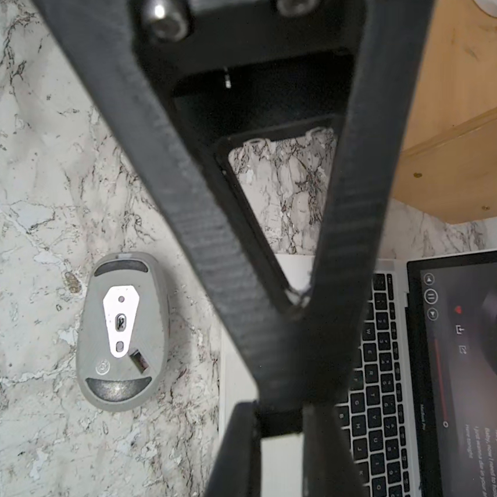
the grey mouse at <124, 317> grip opening: 63 millimetres.
the grey mouse at <124, 317> distance from viewpoint: 290 millimetres.
